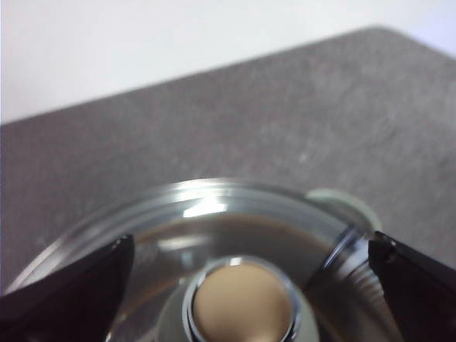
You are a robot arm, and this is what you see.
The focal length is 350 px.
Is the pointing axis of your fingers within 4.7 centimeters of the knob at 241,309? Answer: Yep.
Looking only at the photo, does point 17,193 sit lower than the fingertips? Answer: Nope.
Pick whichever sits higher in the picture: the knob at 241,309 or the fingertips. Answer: The fingertips.
